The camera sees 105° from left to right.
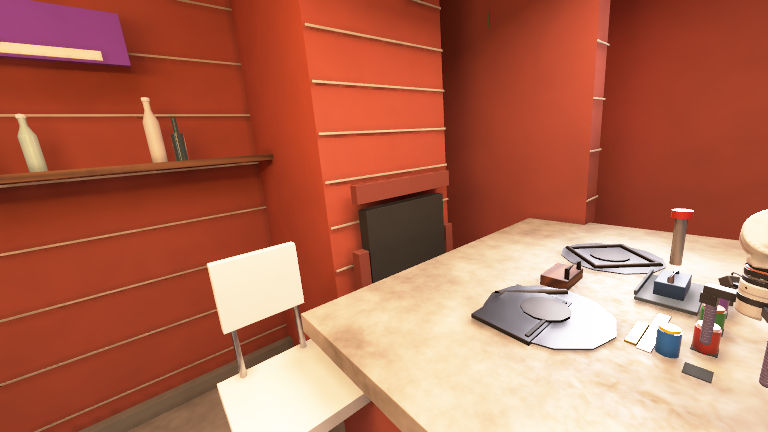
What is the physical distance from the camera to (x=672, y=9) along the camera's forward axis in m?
1.883

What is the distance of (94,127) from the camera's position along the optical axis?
158.2 cm

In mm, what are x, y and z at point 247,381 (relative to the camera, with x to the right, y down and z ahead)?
(-459, 556, 1001)

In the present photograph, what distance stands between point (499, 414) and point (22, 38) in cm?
211.3

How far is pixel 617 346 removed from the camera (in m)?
0.754

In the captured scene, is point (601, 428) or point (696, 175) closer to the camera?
point (601, 428)

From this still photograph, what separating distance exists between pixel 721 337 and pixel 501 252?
0.757m

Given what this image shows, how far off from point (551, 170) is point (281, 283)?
5.514 ft

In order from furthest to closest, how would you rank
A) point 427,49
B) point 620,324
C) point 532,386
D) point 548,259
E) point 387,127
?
1. point 427,49
2. point 387,127
3. point 548,259
4. point 620,324
5. point 532,386

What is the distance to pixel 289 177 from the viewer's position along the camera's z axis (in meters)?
1.697

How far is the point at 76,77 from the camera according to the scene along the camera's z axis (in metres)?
1.520

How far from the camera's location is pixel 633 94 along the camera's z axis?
2109 millimetres

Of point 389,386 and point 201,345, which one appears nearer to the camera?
point 389,386

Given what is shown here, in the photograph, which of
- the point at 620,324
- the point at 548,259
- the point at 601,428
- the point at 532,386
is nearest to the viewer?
the point at 601,428

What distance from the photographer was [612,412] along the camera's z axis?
579 mm

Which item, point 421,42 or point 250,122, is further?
point 250,122

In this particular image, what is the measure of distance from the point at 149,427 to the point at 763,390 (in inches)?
102.61

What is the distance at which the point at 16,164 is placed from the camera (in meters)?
1.433

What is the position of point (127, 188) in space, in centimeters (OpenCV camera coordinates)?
(-145.9, -15.6, 169.4)

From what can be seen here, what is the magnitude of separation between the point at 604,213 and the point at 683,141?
2.192 ft

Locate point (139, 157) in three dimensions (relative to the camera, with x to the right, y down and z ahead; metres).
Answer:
(-1.404, -0.336, 1.710)

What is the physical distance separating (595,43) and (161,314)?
9.621 feet

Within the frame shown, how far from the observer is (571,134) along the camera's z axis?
1713 millimetres
